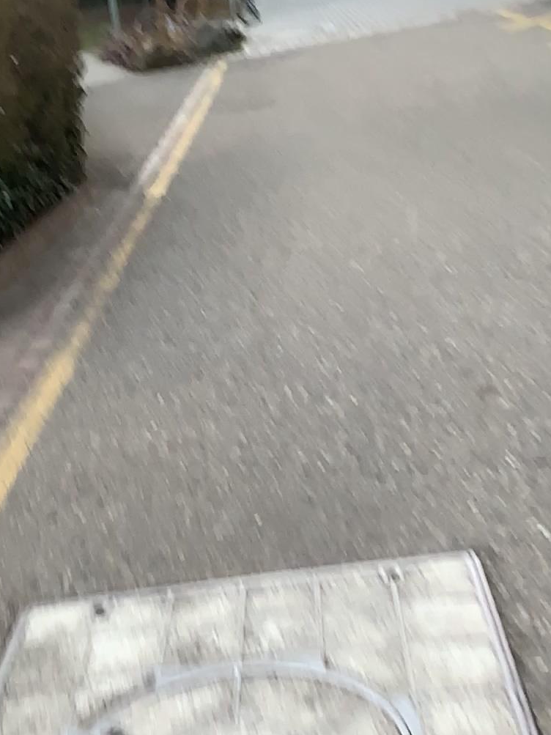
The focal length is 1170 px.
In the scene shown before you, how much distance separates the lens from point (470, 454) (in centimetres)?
328

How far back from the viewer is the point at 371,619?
8.23ft

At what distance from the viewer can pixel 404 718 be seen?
2.16 meters

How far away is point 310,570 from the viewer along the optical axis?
2.76 m

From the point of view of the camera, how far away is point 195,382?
4.21m

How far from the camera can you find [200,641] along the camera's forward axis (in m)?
2.50

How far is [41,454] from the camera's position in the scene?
3.80 meters

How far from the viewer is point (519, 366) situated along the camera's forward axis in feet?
12.7

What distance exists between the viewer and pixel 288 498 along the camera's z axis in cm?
319
